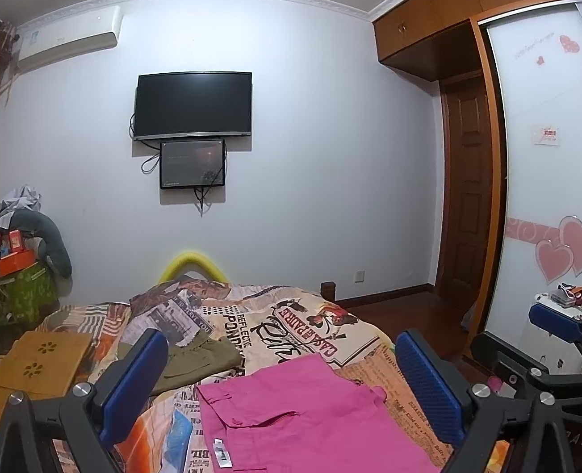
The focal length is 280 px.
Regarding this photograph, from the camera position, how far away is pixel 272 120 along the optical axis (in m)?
1.688

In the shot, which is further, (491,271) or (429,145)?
(429,145)

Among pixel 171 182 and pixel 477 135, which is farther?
pixel 477 135

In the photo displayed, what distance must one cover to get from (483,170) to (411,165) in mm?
642

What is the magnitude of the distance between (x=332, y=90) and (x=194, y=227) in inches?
53.55

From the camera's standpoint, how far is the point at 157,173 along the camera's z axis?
1.507m

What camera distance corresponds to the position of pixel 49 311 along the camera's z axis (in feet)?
3.820

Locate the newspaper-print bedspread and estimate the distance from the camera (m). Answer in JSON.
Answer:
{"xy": [306, 323], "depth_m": 0.791}

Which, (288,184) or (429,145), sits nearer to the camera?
(288,184)

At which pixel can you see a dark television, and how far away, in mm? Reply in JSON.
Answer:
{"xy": [194, 105], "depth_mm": 1447}

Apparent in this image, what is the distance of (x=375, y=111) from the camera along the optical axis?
76.17 inches

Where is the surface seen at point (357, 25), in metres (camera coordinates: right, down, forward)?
(0.572, -1.781, 1.757)

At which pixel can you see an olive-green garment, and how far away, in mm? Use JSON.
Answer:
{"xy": [195, 359], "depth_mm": 590}

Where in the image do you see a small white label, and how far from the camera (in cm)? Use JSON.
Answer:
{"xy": [220, 447], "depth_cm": 30.9}

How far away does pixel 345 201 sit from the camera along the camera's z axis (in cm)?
197.0

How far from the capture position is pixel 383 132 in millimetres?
1991

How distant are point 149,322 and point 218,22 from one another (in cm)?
189.1

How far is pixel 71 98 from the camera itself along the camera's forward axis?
1.193 meters

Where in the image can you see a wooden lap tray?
(34, 372)

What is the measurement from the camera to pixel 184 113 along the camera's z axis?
4.715ft

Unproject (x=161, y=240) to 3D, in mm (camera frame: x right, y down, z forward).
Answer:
(-808, 14, 1578)

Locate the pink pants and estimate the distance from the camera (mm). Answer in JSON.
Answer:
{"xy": [311, 444], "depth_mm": 336}

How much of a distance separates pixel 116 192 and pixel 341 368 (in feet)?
5.146
